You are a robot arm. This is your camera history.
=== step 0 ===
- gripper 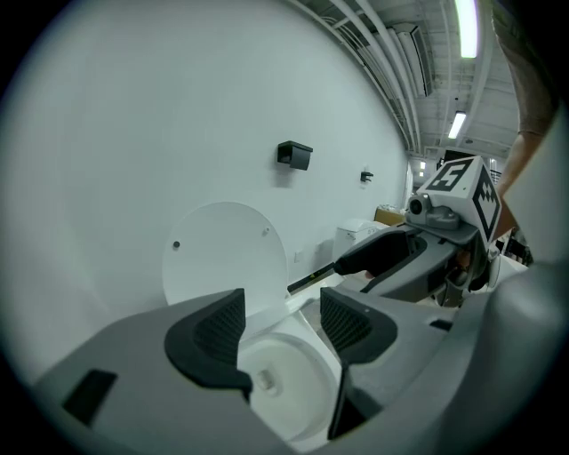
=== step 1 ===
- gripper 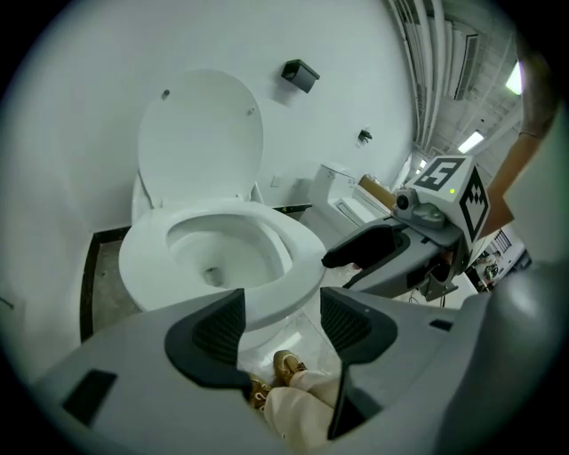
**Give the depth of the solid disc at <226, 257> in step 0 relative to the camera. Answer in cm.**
36.0 cm

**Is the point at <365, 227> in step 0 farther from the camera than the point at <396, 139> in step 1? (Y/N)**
N

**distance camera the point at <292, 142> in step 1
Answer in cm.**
85.2 cm

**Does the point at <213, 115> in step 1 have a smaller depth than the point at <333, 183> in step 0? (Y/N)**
Y

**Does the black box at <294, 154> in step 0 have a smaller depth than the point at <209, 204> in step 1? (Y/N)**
N

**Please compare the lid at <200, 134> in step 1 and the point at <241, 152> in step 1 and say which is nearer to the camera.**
the lid at <200, 134> in step 1

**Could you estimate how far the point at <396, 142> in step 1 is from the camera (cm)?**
197.0 cm

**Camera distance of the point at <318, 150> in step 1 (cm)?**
105.2 cm

